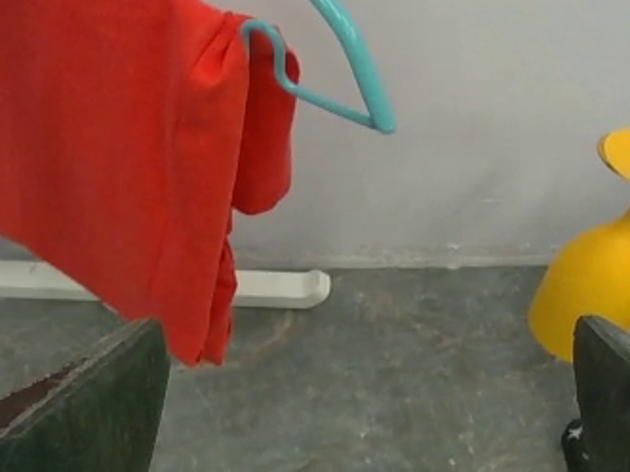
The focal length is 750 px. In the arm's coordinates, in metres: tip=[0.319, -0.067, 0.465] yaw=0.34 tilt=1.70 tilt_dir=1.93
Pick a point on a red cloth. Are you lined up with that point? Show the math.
Red cloth: pixel (25, 80)
Going straight down, the gripper lands: below the image
Gap right in the image ≈ -0.170 m
Gap up in the image ≈ 0.250 m
Image right, in the arm's axes = (cos(yaw), sin(yaw)) = (cos(0.34), sin(0.34)) = (0.943, 0.333)
Image up, in the arm's axes = (-sin(yaw), cos(yaw)) = (-0.333, 0.943)
Move = gap right * image right + gap up * image up = -0.170 * (0.943, 0.333) + 0.250 * (-0.333, 0.943) = (-0.244, 0.179) m
Target = tip + move = (0.319, -0.067) + (-0.244, 0.179) = (0.075, 0.112) m
Length of the move = sqrt((-0.244)^2 + 0.179^2) = 0.303 m
Lined up (within 0.02 m)? 0.303 >= 0.02, so no
